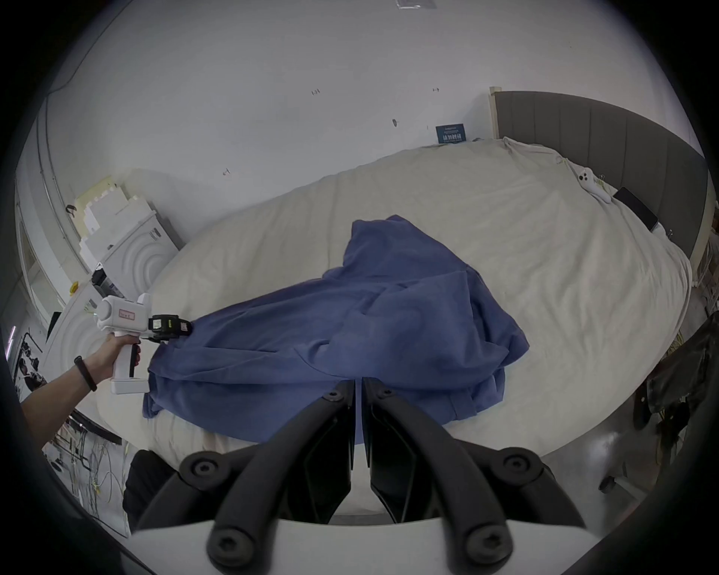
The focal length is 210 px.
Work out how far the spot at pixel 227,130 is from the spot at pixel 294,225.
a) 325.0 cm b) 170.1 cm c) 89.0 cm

c) 89.0 cm

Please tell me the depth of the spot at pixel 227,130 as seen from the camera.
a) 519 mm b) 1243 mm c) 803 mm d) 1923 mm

c) 803 mm

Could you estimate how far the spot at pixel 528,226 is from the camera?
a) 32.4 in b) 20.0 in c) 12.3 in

c) 12.3 in

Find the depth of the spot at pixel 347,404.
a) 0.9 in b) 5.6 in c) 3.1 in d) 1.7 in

c) 3.1 in

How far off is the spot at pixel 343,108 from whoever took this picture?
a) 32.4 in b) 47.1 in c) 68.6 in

a) 32.4 in

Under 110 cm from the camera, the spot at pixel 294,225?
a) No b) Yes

b) Yes

